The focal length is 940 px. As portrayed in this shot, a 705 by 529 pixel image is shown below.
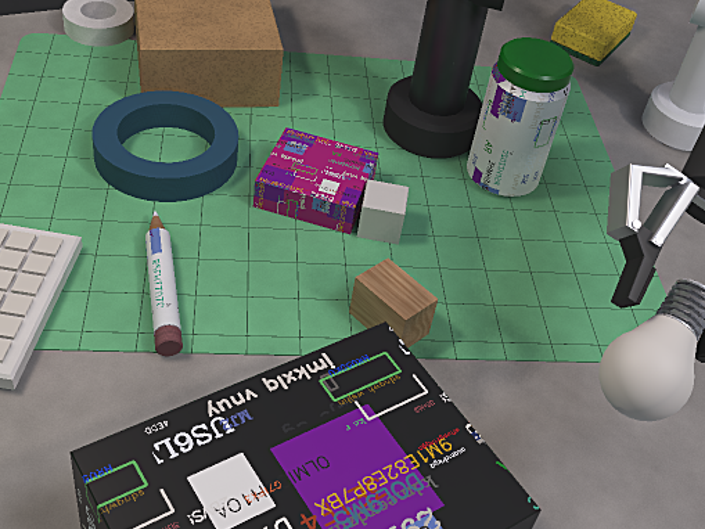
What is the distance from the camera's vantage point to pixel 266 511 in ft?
1.502

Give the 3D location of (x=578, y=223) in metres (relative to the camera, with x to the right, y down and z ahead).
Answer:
(0.186, -0.034, 0.770)

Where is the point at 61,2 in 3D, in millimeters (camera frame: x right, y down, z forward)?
(-340, -307, 1104)

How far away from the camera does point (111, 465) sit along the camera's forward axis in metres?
0.465

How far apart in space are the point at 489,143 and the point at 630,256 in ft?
0.904

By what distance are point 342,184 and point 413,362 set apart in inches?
8.89

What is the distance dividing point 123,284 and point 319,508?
0.268 m

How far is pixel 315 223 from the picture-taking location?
728 millimetres

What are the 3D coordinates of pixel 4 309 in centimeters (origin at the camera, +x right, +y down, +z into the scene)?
(-22.3, 2.9, 61.2)

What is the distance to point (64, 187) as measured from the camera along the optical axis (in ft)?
2.377

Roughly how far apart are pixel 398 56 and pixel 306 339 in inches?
15.06

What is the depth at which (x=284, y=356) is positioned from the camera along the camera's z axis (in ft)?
2.085

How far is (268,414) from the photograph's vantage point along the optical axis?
1.633ft

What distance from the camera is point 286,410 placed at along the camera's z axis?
0.501 m

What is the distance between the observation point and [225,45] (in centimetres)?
78.4

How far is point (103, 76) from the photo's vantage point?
83.2 cm
